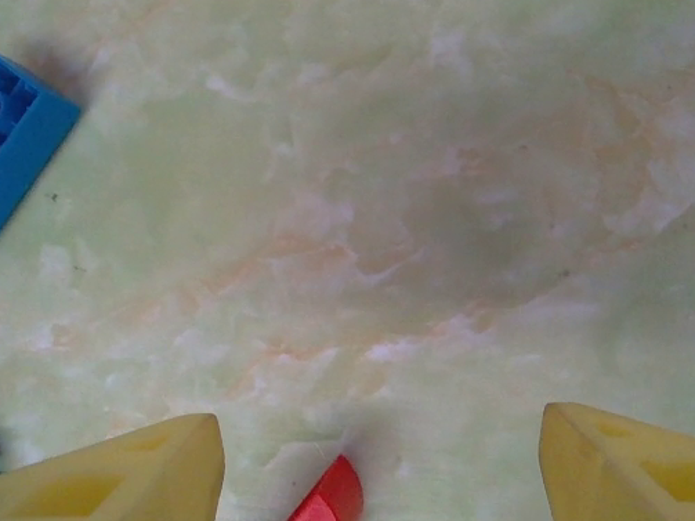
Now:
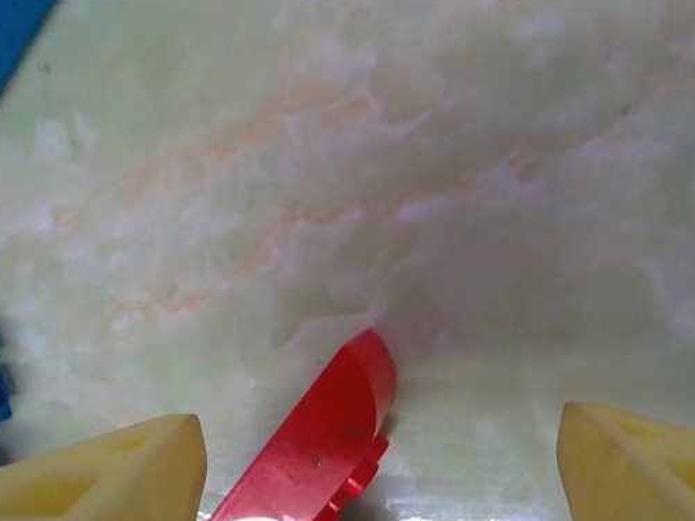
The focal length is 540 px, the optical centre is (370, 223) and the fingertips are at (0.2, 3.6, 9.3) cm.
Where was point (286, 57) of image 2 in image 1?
[274, 205]
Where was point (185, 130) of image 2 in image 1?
[180, 264]
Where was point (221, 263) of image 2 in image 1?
[210, 388]
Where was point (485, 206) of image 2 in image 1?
[445, 351]
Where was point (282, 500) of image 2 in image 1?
out of view
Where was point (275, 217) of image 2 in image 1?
[260, 350]
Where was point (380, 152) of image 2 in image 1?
[355, 297]
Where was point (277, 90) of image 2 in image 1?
[264, 234]
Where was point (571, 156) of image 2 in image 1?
[519, 312]
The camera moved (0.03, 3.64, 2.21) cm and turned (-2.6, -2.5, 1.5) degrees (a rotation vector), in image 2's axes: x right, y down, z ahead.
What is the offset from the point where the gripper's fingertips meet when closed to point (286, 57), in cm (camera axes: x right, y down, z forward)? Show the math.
Same point in image 1: (274, 205)
Lens distortion: small
Without the rotation = (274, 205) rotated by (2.6, 2.5, -1.5) degrees = (297, 183)
Parallax in y = 183 - 57 = 126 px
Pixels from centre = 183 - 223 = -40 px
Depth = (focal length · move down - pixels from centre · move ahead) / parallax = (540 · 3.64 - (-40) · 2.21) / 126 = (1965.6 - (-88.4)) / 126 = 2054 / 126 = 16.3 cm
Right of the camera = (x - centre x) · depth / focal length = (286 - 370) · 16.3 / 540 = -2.5 cm
Down from the camera = (y - centre y) · depth / focal length = (57 - 223) · 16.3 / 540 = -5.0 cm
From the fingertips = (right, down, depth) - fingertips = (-2.5, -5.0, 16.3) - (0.2, 3.6, 9.3) = (-2.7, -8.6, 7.0) cm
Would closing now pinch that exact spot? no
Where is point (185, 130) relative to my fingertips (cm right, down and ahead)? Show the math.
Same point in image 1: (180, 264)
Lens distortion: small
Without the rotation = (180, 264) rotated by (2.6, 2.5, -1.5) degrees = (207, 244)
Parallax in y = 244 - 130 = 114 px
Pixels from centre = 244 - 223 = 21 px
Depth = (focal length · move down - pixels from centre · move ahead) / parallax = (540 · 3.64 - 21 · 2.21) / 114 = (1965.6 - 46.41) / 114 = 1919.19 / 114 = 16.8 cm
Right of the camera = (x - centre x) · depth / focal length = (185 - 370) · 16.8 / 540 = -5.8 cm
Down from the camera = (y - centre y) · depth / focal length = (130 - 223) · 16.8 / 540 = -2.9 cm
From the fingertips = (right, down, depth) - fingertips = (-5.8, -2.9, 16.8) - (0.2, 3.6, 9.3) = (-6.0, -6.5, 7.5) cm
Would closing now pinch that exact spot? no
